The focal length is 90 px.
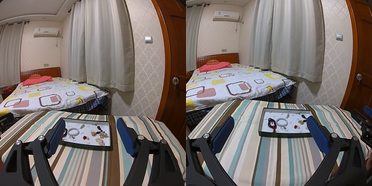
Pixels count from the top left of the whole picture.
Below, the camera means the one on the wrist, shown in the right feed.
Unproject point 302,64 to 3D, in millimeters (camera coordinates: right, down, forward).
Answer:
(310, -371, 1096)

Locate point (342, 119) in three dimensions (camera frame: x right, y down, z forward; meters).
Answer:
(0.508, 0.206, 0.536)

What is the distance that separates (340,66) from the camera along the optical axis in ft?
2.62

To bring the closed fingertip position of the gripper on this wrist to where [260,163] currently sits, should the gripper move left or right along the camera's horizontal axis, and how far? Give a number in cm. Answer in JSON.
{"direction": "left", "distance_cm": 5.1}

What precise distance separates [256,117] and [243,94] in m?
0.36

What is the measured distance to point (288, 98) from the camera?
1405 mm

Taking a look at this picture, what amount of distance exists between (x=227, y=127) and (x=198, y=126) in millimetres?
492

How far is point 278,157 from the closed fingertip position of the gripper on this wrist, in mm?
279

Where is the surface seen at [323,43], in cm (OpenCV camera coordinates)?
(54.2, -58.5, 82.8)

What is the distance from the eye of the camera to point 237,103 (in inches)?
24.69

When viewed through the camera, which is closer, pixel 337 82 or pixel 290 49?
pixel 337 82

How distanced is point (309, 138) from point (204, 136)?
0.46 m

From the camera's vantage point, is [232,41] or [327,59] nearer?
[327,59]

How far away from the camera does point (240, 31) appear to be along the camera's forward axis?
212.3 cm

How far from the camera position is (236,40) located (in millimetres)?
2240

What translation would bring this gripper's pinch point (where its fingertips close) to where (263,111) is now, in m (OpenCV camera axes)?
(-0.086, 0.084, 0.412)

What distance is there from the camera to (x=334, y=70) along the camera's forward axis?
0.86m

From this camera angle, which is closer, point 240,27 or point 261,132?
point 261,132

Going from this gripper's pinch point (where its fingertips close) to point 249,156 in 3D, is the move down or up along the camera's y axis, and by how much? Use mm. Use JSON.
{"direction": "down", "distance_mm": 224}

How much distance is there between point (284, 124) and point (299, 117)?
0.12 m

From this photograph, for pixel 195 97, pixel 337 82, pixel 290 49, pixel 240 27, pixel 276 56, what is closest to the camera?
pixel 195 97

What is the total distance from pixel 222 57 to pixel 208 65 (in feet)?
2.08

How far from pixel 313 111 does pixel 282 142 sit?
1.163 ft

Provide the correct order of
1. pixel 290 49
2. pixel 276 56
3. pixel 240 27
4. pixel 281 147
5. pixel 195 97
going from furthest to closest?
1. pixel 240 27
2. pixel 276 56
3. pixel 290 49
4. pixel 195 97
5. pixel 281 147

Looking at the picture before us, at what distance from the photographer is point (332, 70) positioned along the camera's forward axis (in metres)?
0.88

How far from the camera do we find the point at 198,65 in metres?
1.57

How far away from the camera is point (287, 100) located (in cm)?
148.9
